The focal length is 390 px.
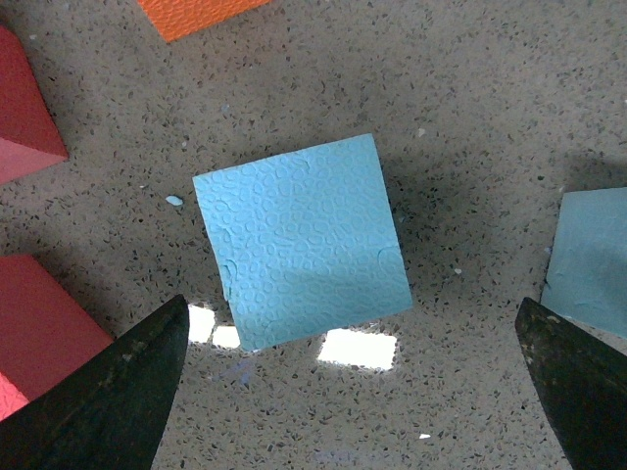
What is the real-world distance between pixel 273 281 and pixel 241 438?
102 mm

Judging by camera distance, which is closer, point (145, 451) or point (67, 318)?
point (145, 451)

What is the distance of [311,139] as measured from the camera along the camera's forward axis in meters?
0.181

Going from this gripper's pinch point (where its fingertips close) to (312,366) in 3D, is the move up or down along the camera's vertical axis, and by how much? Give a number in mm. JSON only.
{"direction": "down", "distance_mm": 40}

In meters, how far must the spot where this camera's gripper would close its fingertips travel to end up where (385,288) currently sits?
0.024

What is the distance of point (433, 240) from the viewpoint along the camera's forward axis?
7.27 inches

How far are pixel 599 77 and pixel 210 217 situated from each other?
0.199 meters

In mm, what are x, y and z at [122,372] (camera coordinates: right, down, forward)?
(-35, 24, 71)

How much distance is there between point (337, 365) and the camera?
0.182 m

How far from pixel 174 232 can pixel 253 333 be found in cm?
7.9

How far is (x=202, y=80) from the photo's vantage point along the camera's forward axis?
0.584ft

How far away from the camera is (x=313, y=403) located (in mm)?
181

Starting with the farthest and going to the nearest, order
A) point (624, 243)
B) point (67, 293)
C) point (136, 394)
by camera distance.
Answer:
point (67, 293)
point (624, 243)
point (136, 394)

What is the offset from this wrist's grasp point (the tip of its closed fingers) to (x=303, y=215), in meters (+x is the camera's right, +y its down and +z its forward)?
(-0.013, -0.026, 0.017)

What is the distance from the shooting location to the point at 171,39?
17.6 centimetres

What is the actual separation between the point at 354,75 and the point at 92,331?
16.5 centimetres

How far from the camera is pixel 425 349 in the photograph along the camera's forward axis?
0.606 feet

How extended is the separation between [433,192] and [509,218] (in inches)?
1.56

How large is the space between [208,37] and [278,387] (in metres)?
0.164

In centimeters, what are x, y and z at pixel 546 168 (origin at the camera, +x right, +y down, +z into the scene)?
(11.3, -3.5, 18.8)

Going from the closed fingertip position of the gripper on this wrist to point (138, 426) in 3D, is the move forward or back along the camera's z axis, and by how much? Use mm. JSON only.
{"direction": "back", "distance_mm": 24}

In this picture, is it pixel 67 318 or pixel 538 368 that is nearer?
pixel 538 368

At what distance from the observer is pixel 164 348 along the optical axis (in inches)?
3.33

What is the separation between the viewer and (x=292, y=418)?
18.1 cm

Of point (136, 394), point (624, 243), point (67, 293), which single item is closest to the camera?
point (136, 394)

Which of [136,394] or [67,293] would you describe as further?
[67,293]

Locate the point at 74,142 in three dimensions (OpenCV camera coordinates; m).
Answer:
(-0.107, -0.044, 0.175)
